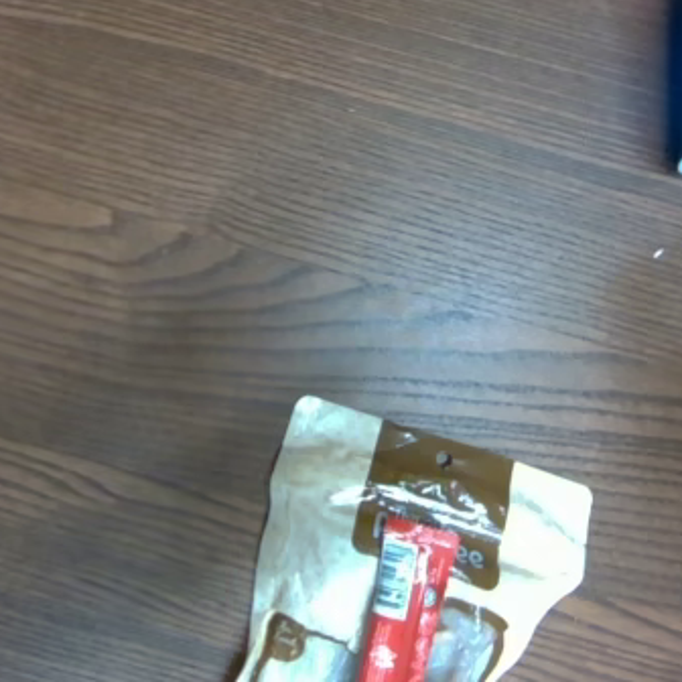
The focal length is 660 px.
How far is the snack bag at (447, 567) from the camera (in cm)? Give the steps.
Real size ≈ 15.2 cm
Opposite edges: (263, 537), (574, 588)
Size in the image = √((574 - 263)² + (588 - 537)²) = 315 px
Distance from the camera = focal length · real size / size in the image = 660 · 15.2 / 315 = 31.8 cm
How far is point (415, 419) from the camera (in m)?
0.331
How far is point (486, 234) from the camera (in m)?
0.336
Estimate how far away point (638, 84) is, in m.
0.341
